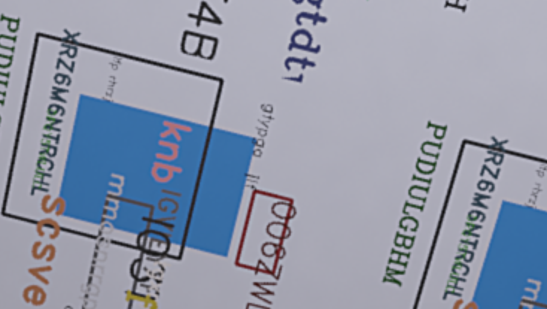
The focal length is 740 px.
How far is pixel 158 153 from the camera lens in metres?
0.175

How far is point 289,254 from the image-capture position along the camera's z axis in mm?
179

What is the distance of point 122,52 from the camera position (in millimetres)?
170

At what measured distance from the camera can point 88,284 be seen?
7.18 inches

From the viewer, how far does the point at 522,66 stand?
0.550 feet

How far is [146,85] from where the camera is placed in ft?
0.564
